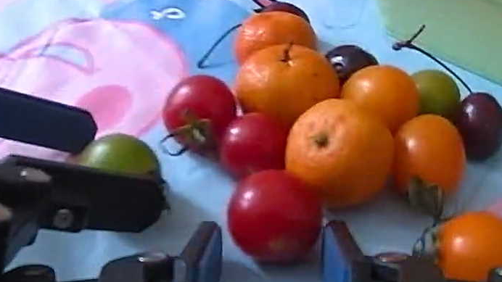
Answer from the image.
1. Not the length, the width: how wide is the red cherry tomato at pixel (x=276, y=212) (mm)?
27mm
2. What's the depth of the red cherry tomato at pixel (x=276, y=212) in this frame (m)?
0.15m
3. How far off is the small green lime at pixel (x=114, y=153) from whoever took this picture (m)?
0.17m
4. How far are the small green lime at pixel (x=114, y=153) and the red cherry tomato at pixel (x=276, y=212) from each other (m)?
0.06m
